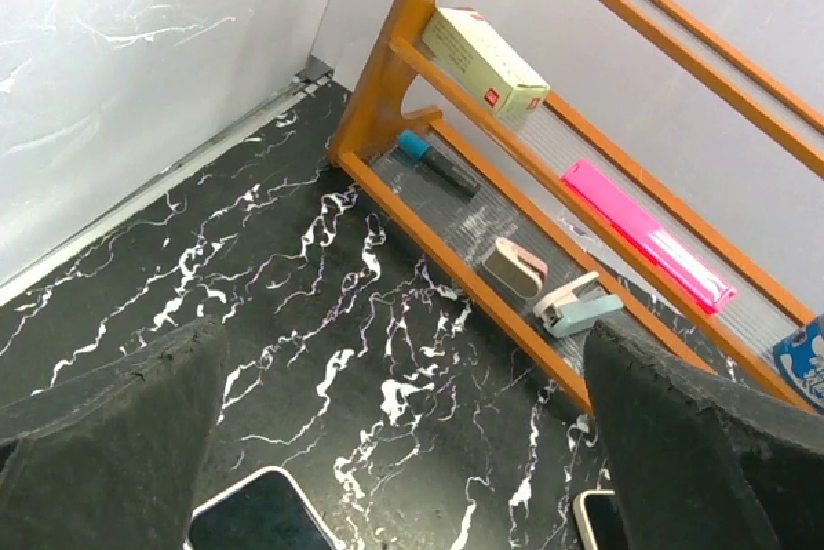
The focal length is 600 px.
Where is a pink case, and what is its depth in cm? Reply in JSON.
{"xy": [584, 179], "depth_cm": 48.2}
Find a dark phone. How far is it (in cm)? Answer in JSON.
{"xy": [259, 542], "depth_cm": 35.4}
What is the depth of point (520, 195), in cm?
69.9
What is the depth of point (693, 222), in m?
0.526
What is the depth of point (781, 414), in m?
0.087
